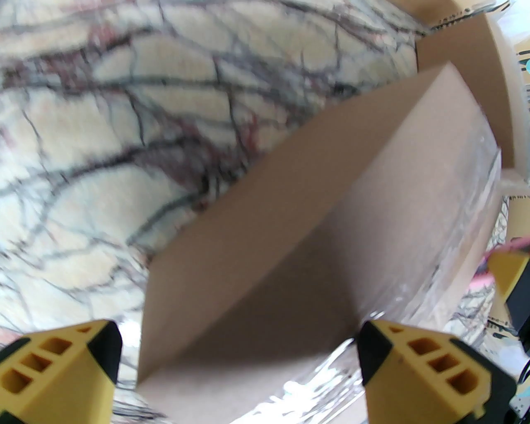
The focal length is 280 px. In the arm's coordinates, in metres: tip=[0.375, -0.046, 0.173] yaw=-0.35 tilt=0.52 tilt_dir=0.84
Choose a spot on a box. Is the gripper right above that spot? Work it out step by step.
Box: at (359, 220)
Going straight down, the gripper lands at: (226, 331)
Error right in the image ~ 0.050 m
Error up in the image ~ 0.039 m
Image right, in the arm's axes = (cos(yaw), sin(yaw)) = (cos(-0.35), sin(-0.35)) = (0.939, -0.343)
Image up, in the arm's axes = (-sin(yaw), cos(yaw)) = (0.343, 0.939)
Move = error right * image right + error up * image up = 0.050 * (0.939, -0.343) + 0.039 * (0.343, 0.939) = (0.060, 0.019) m
Goal = tip + move = (0.375, -0.046) + (0.060, 0.019) = (0.435, -0.027) m
Distance to move = sqrt(0.060**2 + 0.019**2) = 0.063 m
Lined up (within 0.02 m)? 0.063 >= 0.02, so no
